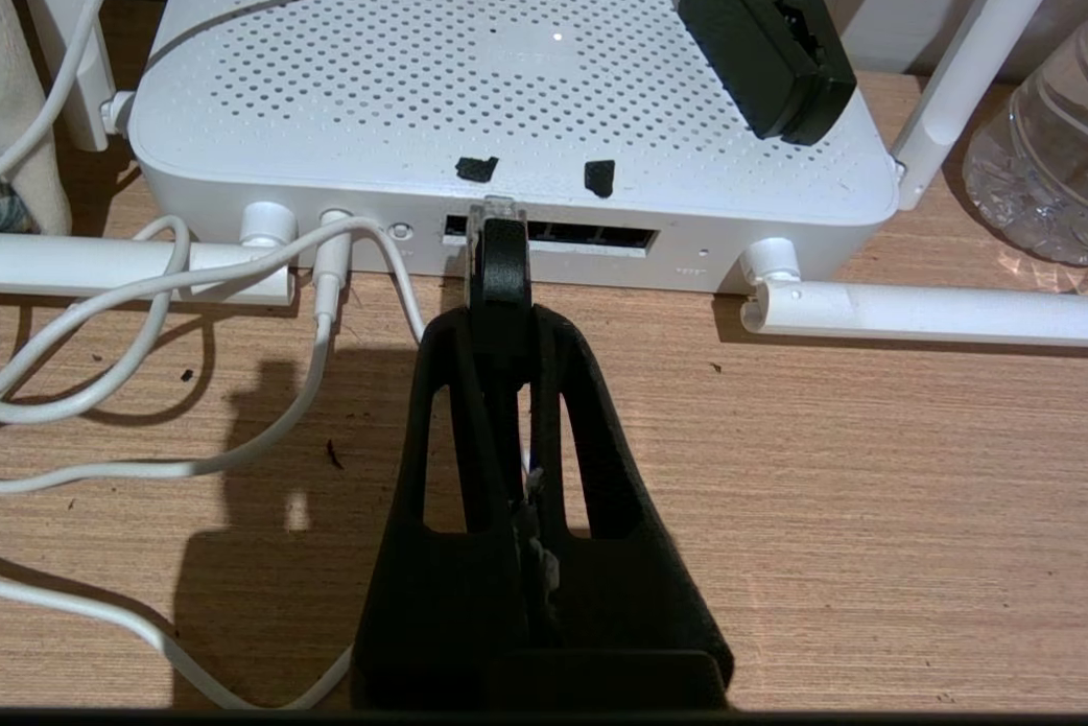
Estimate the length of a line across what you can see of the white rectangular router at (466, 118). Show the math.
Physical size ≈ 19.7 cm
Edge pixels: (134, 97), (882, 145)
Size in pixels = √((882 - 134)² + (145 - 97)²) = 750 px
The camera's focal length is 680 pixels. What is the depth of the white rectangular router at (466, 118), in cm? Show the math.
Distance from the camera = focal length · physical size / size in pixels = 680 · 19.7 / 750 = 17.9 cm
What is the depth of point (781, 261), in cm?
17.2
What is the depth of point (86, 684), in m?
0.134
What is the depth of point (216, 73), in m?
0.173
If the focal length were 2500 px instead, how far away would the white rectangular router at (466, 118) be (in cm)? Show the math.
Distance from the camera = focal length · physical size / size in pixels = 2500 · 19.7 / 750 = 65.7 cm
